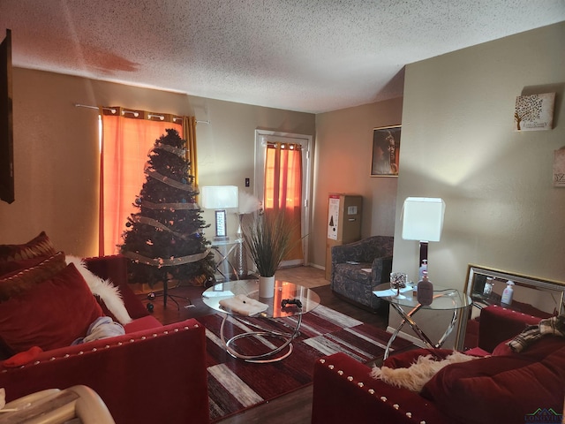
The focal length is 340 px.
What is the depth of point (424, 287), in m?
2.492
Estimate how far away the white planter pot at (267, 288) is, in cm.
273.0
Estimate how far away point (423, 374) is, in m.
1.266
